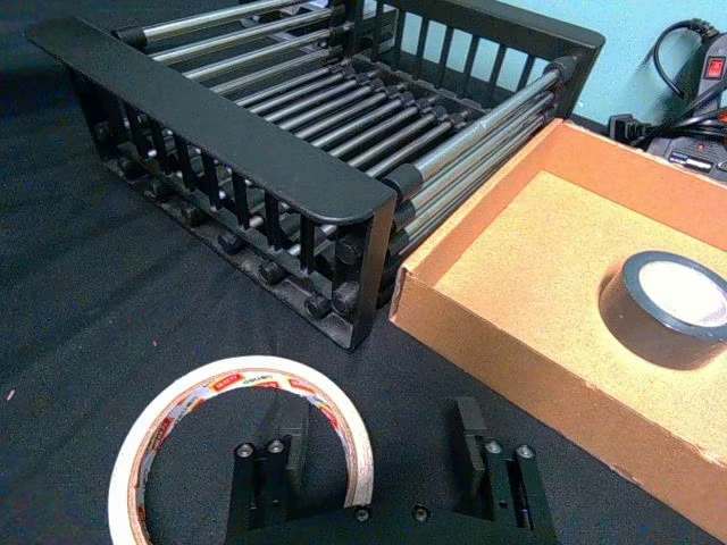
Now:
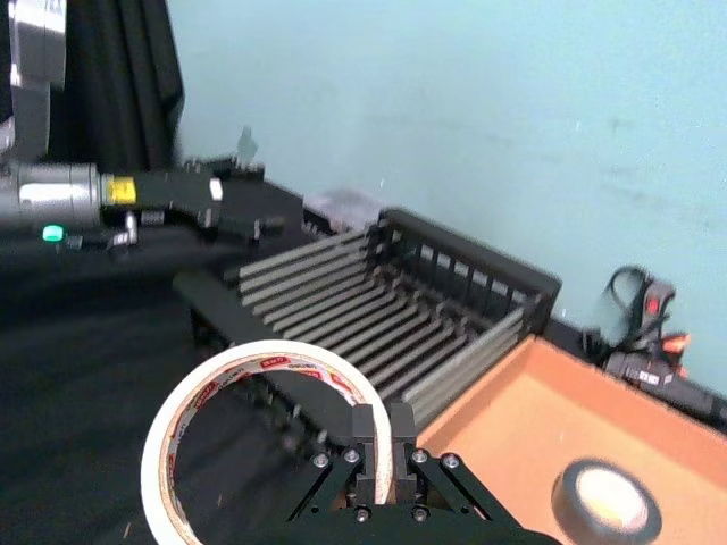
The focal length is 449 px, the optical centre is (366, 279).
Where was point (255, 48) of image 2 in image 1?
out of view
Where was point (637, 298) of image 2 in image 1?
[689, 64]
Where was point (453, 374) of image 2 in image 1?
[476, 145]
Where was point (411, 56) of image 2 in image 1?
out of view
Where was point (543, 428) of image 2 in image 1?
[576, 229]
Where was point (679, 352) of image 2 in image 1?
out of view
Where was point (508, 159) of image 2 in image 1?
out of view
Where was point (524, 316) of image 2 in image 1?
[557, 81]
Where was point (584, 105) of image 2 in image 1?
out of view
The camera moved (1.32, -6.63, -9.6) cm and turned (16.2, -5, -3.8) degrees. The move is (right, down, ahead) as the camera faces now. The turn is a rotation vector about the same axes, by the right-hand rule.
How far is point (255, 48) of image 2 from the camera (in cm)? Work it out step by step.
Same point in image 1: out of view, so can't triangulate
Depth by eye ≈ 76.1 cm
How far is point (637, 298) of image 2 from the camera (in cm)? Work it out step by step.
Same point in image 1: (689, 64)
Lens distortion: small
Without the rotation = (689, 64) rotated by (-16.2, 5, 3.8) degrees = (731, 218)
Disparity in x = 731 − 637 = 94 px
Pixels from centre = 731 − 366 = 365 px
Depth = (focal length × move right − pixels from centre × move ahead) / disparity = (449 × 1.32 − 365 × (-9.6)) / 94 = (592.68 − (-3504)) / 94 = 4096.68 / 94 = 43.6 cm
